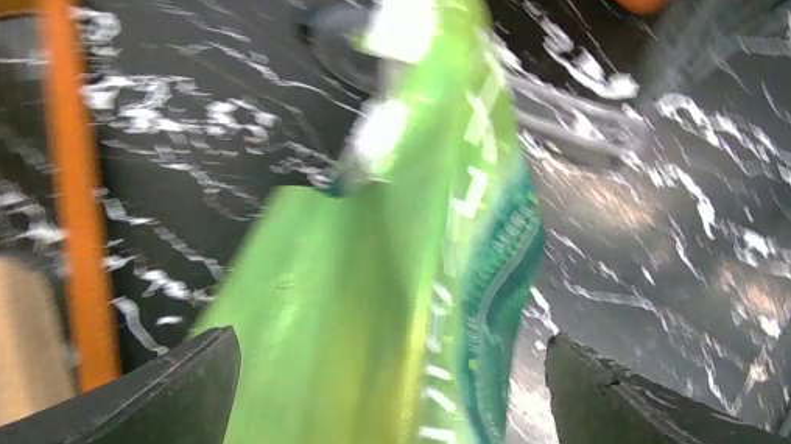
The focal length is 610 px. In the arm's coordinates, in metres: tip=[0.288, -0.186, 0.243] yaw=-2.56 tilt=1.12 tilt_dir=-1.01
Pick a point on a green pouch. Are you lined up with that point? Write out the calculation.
Green pouch: pixel (371, 299)
Spot straight below the gripper: (385, 355)
Error right in the picture ≈ -0.004 m
Error up in the picture ≈ 0.018 m
Picture right, in the arm's axes = (cos(yaw), sin(yaw)) = (cos(-2.56), sin(-2.56)) = (-0.836, -0.549)
Picture up, in the arm's axes = (-sin(yaw), cos(yaw)) = (0.549, -0.836)
Move = error right × picture right + error up × picture up = -0.004 × (-0.836, -0.549) + 0.018 × (0.549, -0.836) = (0.013, -0.013) m
Target = tip + move = (0.288, -0.186) + (0.013, -0.013) = (0.301, -0.199) m
Length of the move = √(0.013² + (-0.013)²) = 0.018 m
Lined up (within 0.02 m)? 0.018 < 0.02, so yes
